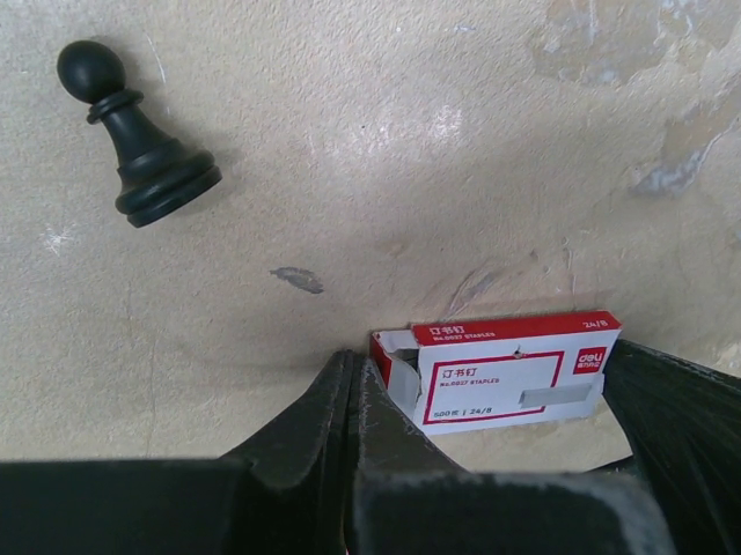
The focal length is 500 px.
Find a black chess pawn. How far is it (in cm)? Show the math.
Position in the image: (169, 172)
Edges: (95, 43), (177, 207)
Size in the image = √((177 - 95)² + (207 - 43)²) = 183 px
True size ≈ 3.2 cm
Distance from the camera = focal length × true size / size in the image = 500 × 3.2 / 183 = 8.7 cm
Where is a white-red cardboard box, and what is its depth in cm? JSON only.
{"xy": [507, 370], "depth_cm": 15.3}
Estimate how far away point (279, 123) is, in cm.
10.9
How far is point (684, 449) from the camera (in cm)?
13.4
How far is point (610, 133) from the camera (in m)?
0.132
